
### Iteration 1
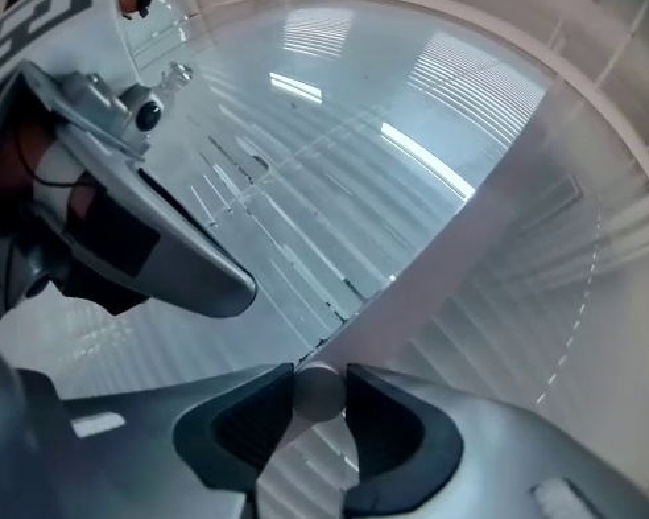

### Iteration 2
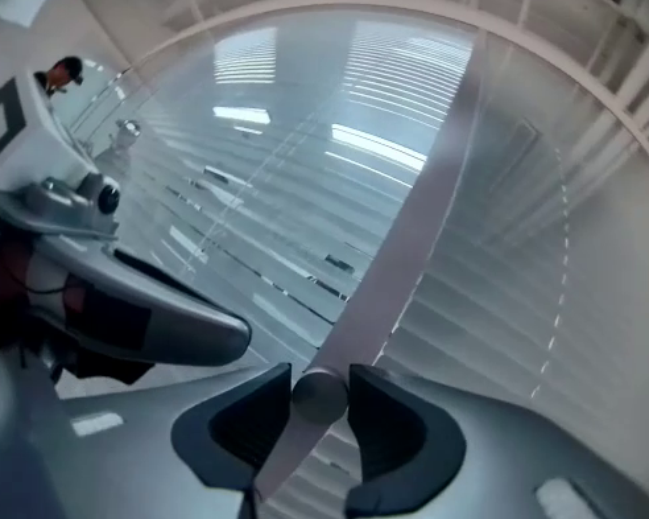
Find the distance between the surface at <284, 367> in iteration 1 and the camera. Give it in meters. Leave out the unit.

0.090

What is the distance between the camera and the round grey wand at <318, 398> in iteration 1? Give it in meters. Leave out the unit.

0.093

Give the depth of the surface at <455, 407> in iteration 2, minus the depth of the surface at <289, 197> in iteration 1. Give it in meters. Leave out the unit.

-0.129

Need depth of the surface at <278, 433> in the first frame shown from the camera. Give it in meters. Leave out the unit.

0.081

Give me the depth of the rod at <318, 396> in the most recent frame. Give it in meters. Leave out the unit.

0.089

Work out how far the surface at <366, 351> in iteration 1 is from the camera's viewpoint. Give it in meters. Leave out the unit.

0.106

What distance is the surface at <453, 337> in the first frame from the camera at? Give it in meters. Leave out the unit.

0.132

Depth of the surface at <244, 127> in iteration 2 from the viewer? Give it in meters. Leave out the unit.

0.242

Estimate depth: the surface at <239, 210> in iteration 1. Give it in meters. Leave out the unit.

0.178

